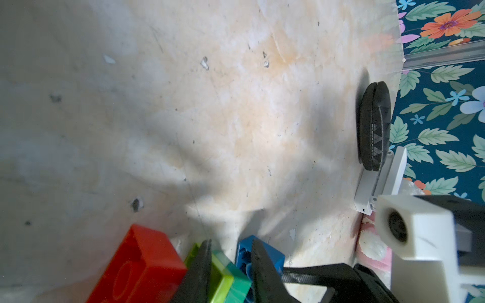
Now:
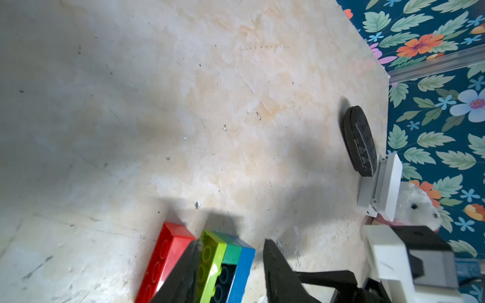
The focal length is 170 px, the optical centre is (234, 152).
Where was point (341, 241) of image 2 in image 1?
[334, 240]
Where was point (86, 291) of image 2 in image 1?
out of view
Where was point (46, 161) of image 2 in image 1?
out of view
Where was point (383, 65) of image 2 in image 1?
[403, 45]
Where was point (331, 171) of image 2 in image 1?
[339, 160]
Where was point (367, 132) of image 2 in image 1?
[389, 118]
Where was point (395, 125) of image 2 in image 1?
[397, 117]
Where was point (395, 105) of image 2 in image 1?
[402, 95]
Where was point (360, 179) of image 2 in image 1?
[361, 173]
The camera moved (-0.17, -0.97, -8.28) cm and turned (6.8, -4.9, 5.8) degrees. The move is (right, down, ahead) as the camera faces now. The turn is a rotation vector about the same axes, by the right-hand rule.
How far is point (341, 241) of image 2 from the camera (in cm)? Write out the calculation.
Same point in image 1: (334, 240)
Lens distortion: small, but non-square pixels can throw off triangulation
Depth ≈ 35.5 cm
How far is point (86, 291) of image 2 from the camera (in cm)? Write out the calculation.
Same point in image 1: out of view, so can't triangulate
Depth ≈ 12.0 cm
